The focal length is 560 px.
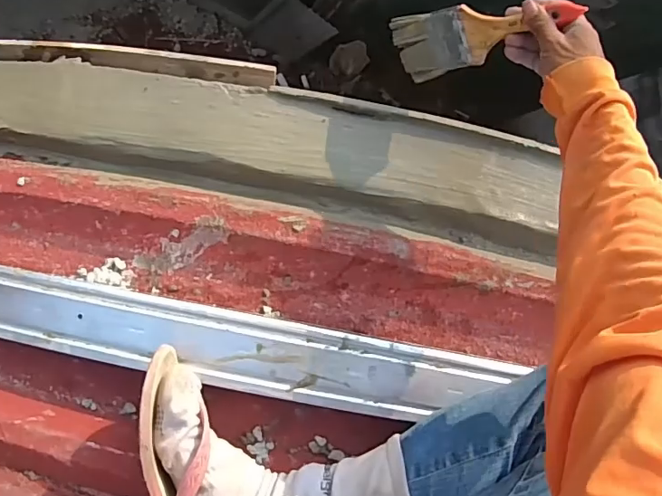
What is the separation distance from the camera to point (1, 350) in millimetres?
524

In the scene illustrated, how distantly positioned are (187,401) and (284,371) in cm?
10.6

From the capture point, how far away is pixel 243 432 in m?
0.54

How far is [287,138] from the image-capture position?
573mm

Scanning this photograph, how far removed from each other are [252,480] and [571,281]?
31.9 centimetres

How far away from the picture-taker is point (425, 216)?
0.58 m

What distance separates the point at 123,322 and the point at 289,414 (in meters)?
0.19

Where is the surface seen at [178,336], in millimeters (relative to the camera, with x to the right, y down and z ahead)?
(-145, 83, 510)

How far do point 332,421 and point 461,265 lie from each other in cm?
20.5

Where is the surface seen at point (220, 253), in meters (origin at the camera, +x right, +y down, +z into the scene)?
(-0.110, 0.004, 0.552)

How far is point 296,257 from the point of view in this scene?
552mm

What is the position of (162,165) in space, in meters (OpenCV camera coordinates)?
(-0.176, -0.091, 0.569)

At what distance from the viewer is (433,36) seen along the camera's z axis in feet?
1.79

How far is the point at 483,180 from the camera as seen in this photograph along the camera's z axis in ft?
1.90

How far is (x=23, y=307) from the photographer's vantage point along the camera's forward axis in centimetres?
49.1

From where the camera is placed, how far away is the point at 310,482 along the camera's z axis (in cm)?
45.9
